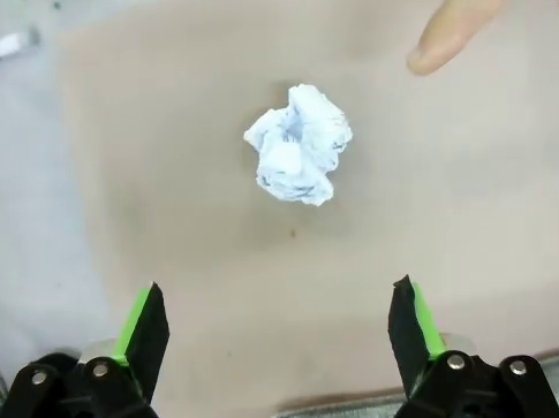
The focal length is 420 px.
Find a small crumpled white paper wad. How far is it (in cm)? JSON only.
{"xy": [299, 143], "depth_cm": 19.8}
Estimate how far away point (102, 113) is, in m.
0.230
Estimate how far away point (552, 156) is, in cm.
21.0
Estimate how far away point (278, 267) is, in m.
0.242
